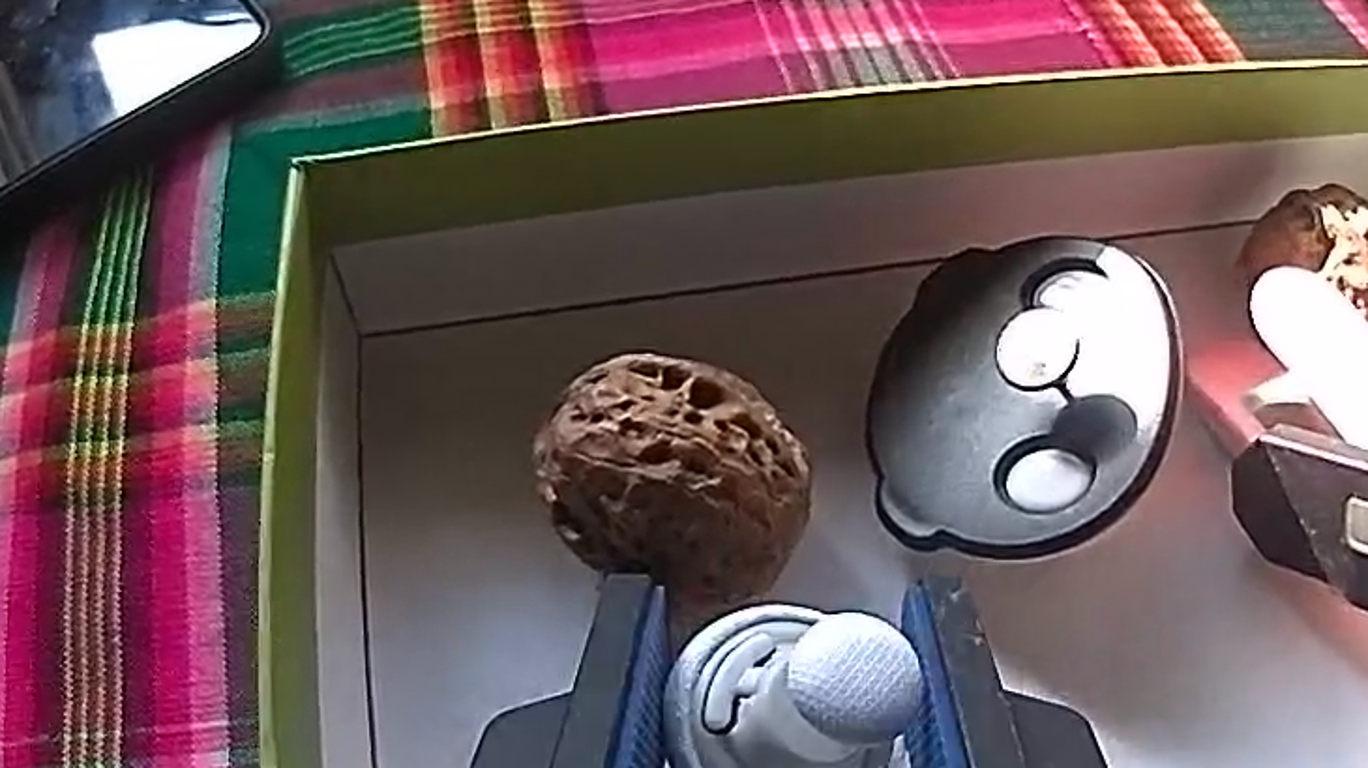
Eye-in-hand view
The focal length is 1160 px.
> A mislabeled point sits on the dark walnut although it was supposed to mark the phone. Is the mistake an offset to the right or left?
right
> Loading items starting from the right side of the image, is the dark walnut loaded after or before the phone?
before
